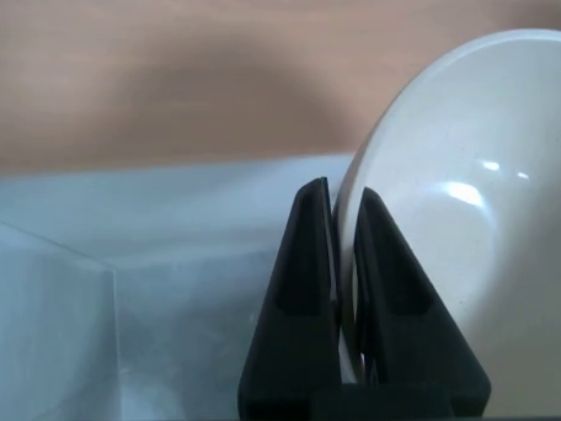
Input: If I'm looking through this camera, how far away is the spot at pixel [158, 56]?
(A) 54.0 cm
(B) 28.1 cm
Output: (B) 28.1 cm
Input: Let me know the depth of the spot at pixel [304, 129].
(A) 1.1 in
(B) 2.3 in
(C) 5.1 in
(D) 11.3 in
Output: (D) 11.3 in
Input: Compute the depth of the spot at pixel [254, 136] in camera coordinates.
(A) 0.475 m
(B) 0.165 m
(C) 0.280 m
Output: (C) 0.280 m
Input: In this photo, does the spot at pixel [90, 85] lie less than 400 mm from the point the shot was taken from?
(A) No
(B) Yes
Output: (B) Yes
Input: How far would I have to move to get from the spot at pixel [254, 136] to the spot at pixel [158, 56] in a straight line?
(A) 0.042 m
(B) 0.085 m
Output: (B) 0.085 m
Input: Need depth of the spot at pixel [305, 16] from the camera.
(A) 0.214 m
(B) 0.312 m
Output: (B) 0.312 m
